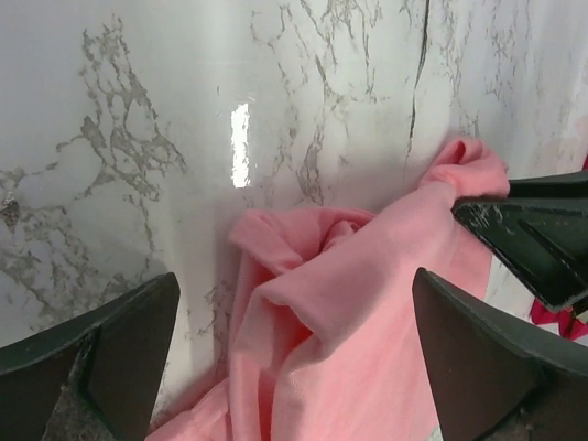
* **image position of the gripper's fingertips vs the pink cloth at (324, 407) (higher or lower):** higher
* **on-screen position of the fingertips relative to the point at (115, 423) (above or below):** above
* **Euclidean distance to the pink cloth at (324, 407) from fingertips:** 6.7 centimeters
